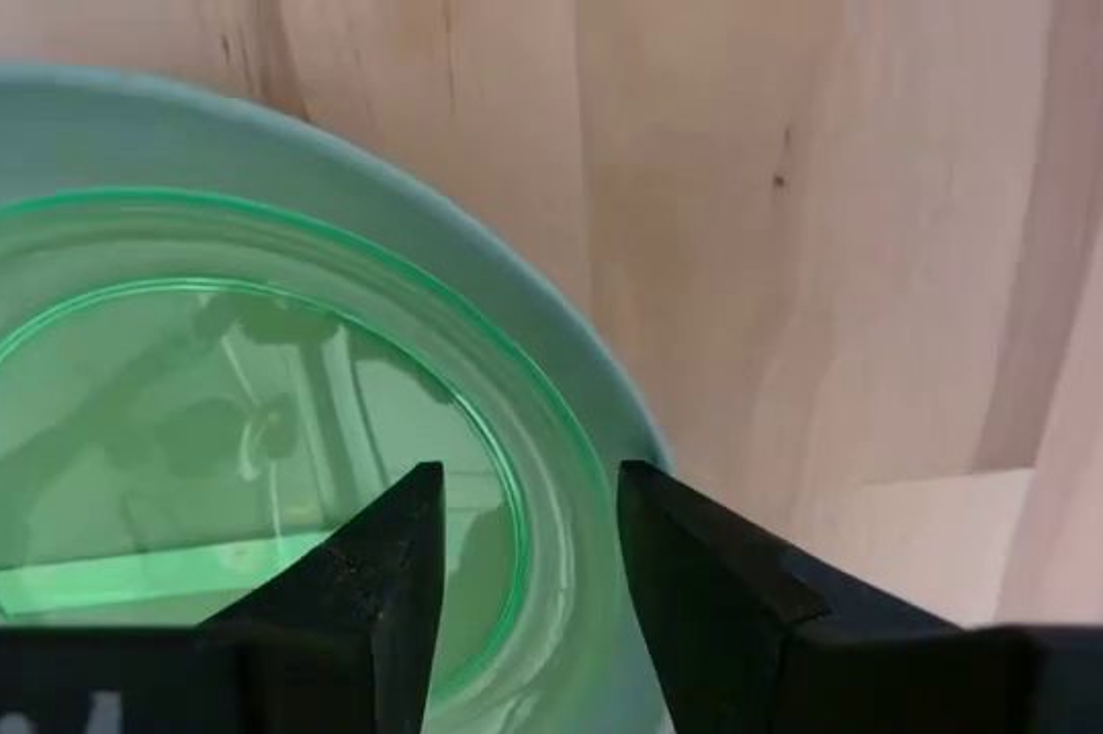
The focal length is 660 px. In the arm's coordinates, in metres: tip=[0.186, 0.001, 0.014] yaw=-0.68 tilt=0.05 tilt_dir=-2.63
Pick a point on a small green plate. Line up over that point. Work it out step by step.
Small green plate: at (215, 471)
Where the gripper would land: (534, 434)
Gap right in the image ≈ -0.061 m
Gap up in the image ≈ -0.007 m
Image right, in the arm's axes = (cos(yaw), sin(yaw)) = (cos(-0.68), sin(-0.68)) = (0.778, -0.629)
Image up, in the arm's axes = (-sin(yaw), cos(yaw)) = (0.629, 0.778)
Move = gap right * image right + gap up * image up = -0.061 * (0.778, -0.629) + (-0.007) * (0.629, 0.778) = (-0.052, 0.033) m
Goal = tip + move = (0.186, 0.001) + (-0.052, 0.033) = (0.134, 0.034) m
Length of the move = sqrt((-0.052)^2 + 0.033^2) = 0.062 m
Lined up before the move (within 0.02 m)? 0.062 >= 0.02, so no
